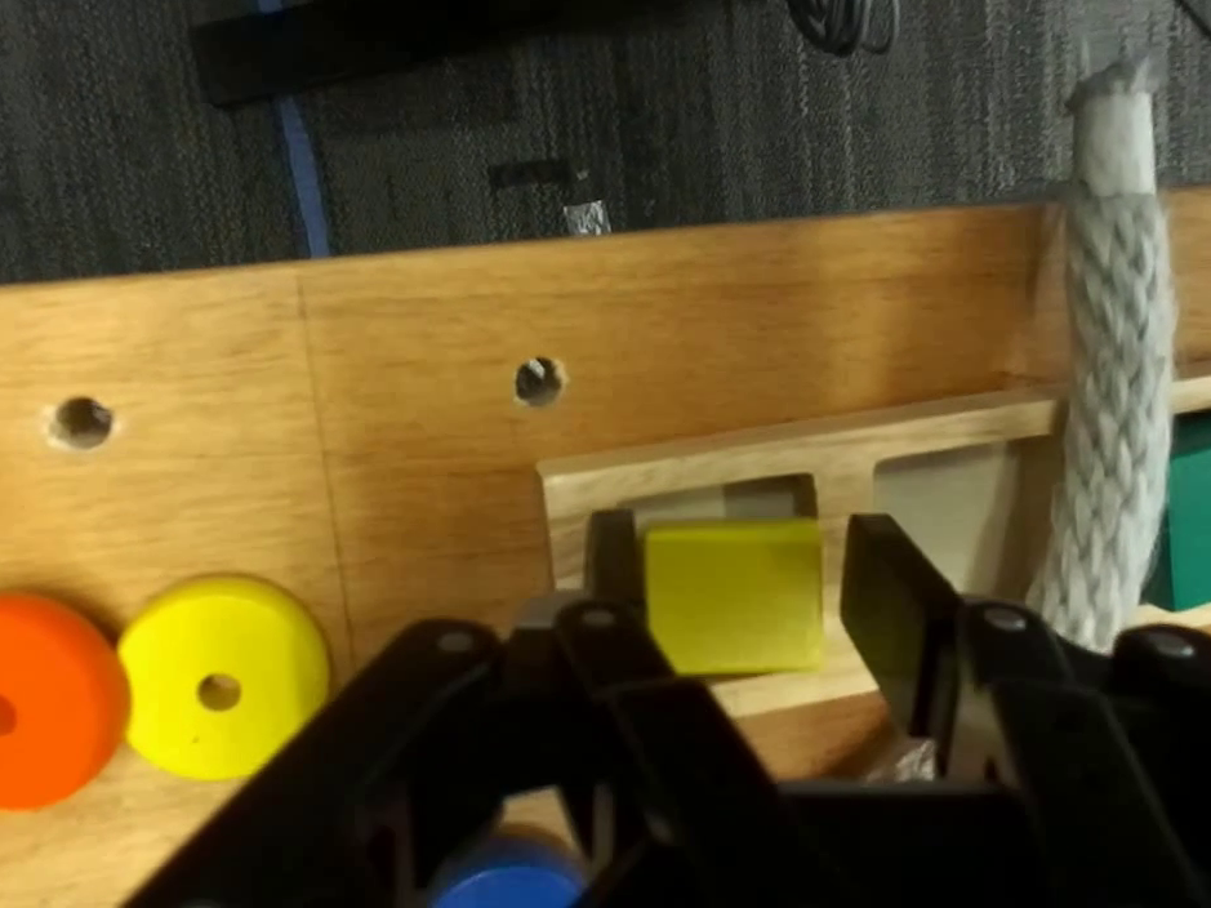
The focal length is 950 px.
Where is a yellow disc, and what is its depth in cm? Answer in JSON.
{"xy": [225, 639], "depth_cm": 16.6}
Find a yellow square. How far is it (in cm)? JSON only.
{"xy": [734, 599], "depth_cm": 16.5}
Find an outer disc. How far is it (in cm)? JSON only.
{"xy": [23, 682], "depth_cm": 15.5}
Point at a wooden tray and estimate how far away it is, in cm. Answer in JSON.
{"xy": [841, 443], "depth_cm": 17.6}
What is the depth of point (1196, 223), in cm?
19.4
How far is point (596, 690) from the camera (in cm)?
10.5
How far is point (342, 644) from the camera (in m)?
0.180
